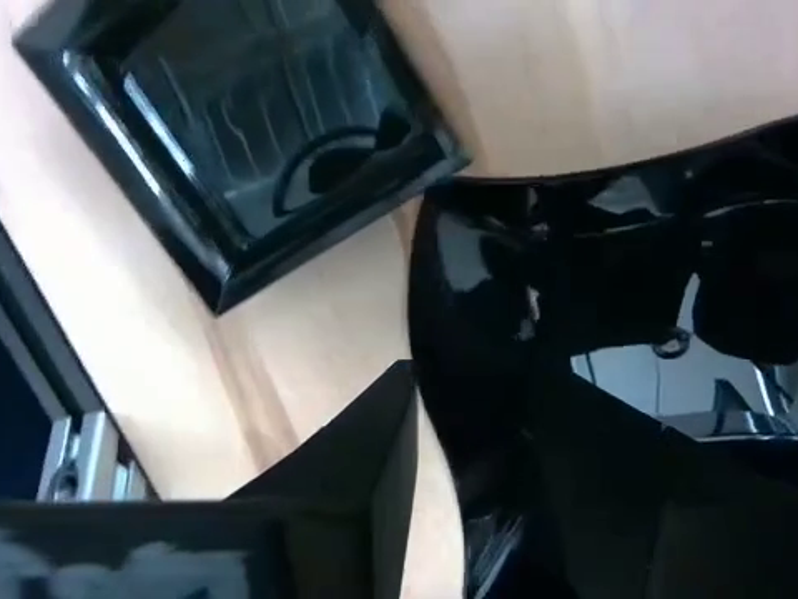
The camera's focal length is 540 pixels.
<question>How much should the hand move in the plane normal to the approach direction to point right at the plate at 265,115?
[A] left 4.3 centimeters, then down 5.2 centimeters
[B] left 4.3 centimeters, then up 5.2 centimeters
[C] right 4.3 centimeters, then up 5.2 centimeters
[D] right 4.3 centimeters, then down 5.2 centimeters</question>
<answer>[B] left 4.3 centimeters, then up 5.2 centimeters</answer>
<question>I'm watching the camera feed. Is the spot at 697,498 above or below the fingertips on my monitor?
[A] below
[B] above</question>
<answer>[A] below</answer>
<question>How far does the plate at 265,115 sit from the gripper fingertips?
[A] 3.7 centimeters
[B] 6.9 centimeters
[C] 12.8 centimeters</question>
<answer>[B] 6.9 centimeters</answer>
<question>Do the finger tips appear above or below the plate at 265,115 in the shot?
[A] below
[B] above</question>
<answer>[A] below</answer>
